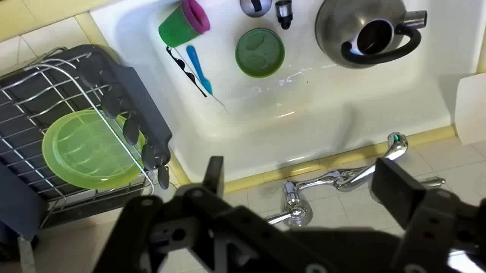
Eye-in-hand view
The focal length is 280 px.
- Does the green bowl at (260,49) fit in 8 cm of space side to side? Yes or no?
= no
- the depth at the kettle at (363,27) in centimeters? Just the number.
= 56.7
- Which has more distance from the camera: the green bowl at (260,49) or the faucet?
= green bowl
